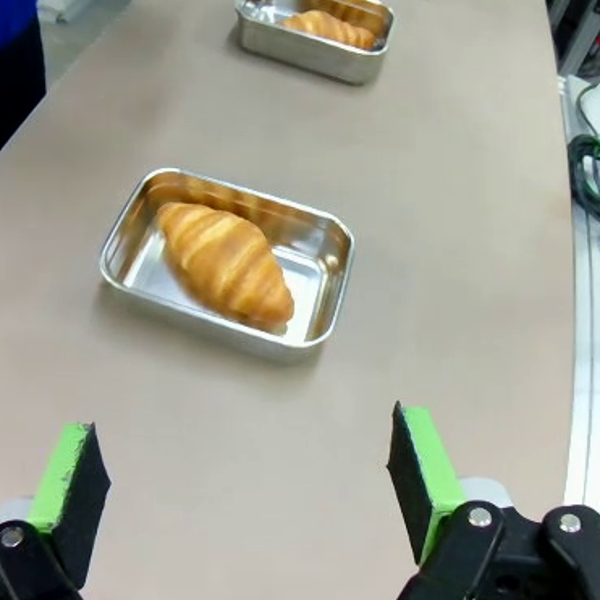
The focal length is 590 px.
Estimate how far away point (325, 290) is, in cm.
50.6
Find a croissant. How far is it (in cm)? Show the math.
Location: (222, 254)
Opposite edges: (186, 282), (267, 242)
Span in the image = √((267 − 186)² + (282 − 242)²) = 90 px
Actual span ≈ 7.4 cm
Depth = focal length × actual span / span in the image = 590 × 7.4 / 90 = 48.5 cm
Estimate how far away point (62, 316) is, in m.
0.467
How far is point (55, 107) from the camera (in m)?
0.600
